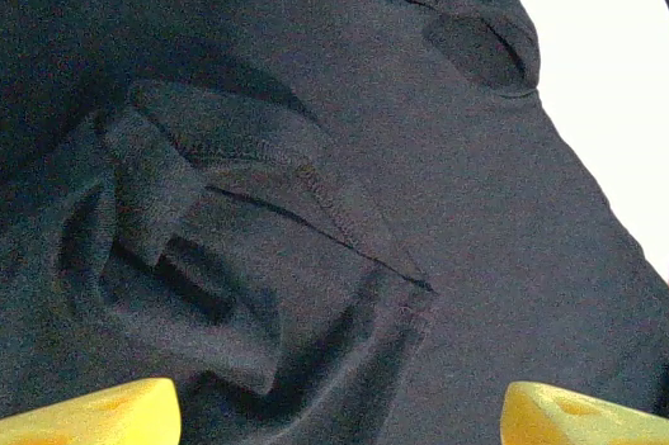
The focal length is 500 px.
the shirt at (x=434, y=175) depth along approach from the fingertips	18.1 cm.
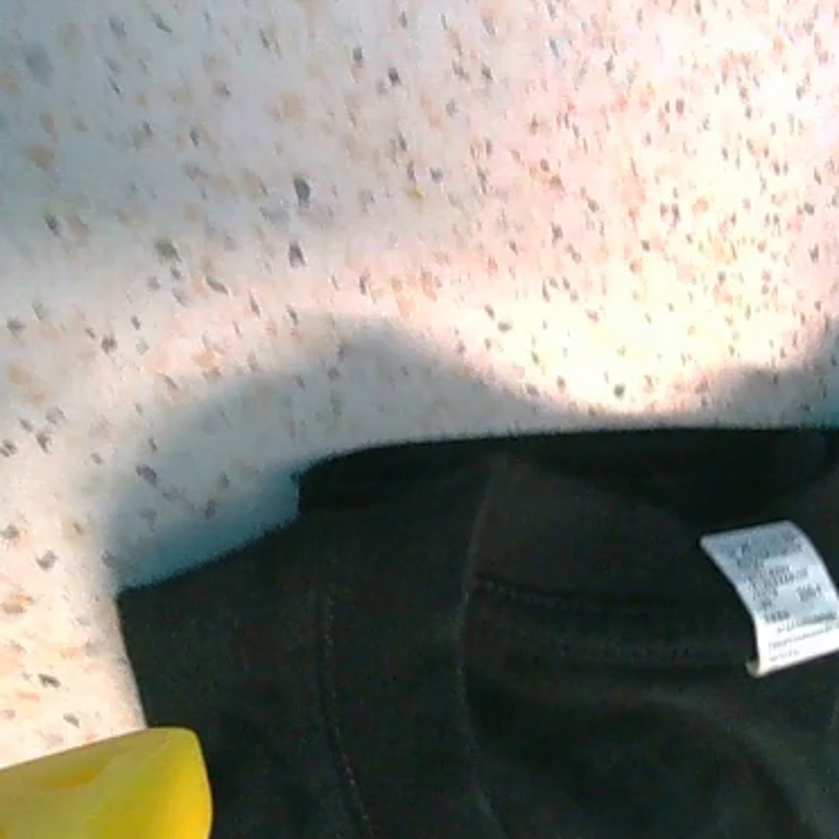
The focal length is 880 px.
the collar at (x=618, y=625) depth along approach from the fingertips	5.6 cm.
